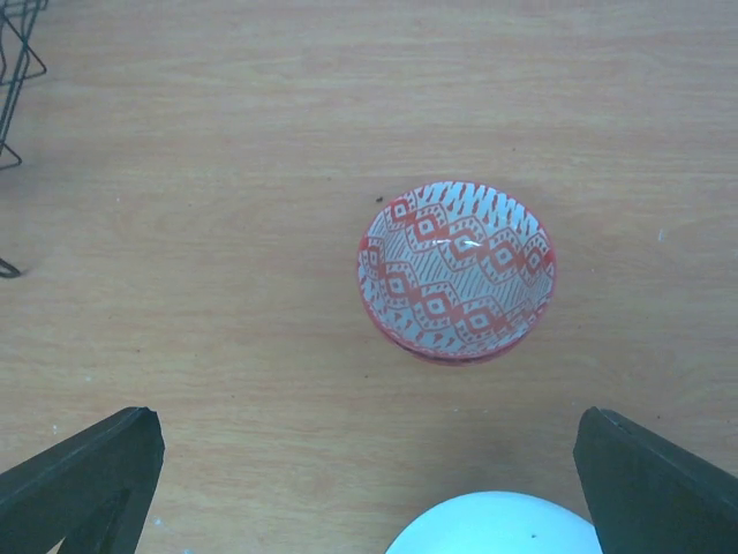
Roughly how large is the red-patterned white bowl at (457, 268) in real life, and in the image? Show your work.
Physical size: about 11.5 cm
Edge pixels: (388, 203), (522, 337)
Size in the image = sqrt((522 - 388)^2 + (337 - 203)^2) = 190 px
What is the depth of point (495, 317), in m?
0.290
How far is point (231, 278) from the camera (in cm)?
36.0
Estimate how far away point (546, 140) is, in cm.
38.6
